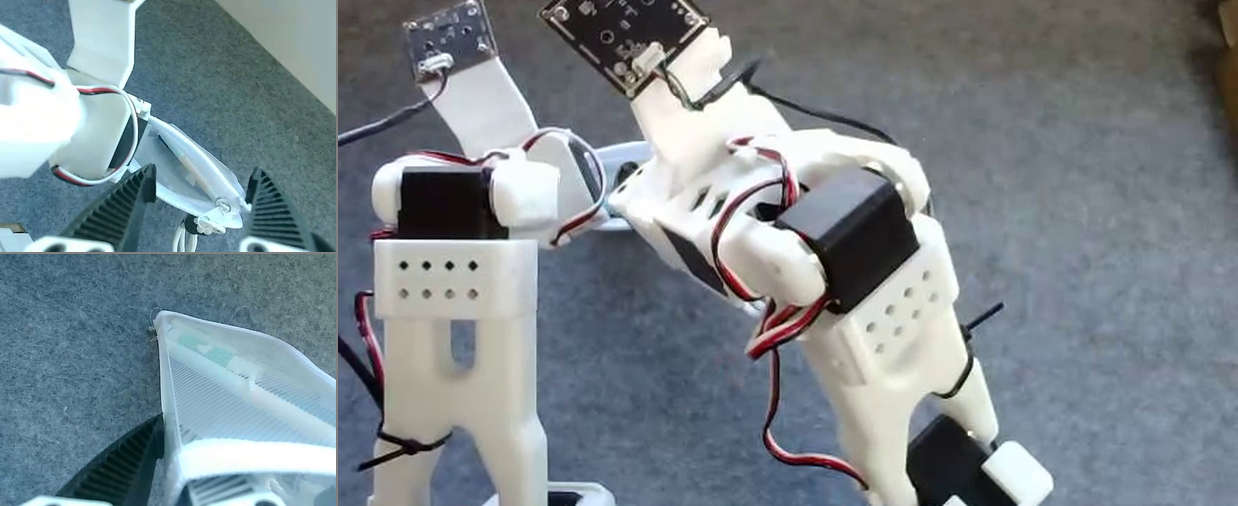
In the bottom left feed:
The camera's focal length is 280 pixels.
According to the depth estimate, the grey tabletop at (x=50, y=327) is 26.6 centimeters from the camera.
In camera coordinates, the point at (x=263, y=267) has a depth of 30.9 centimeters.
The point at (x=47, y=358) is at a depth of 26.4 centimeters.
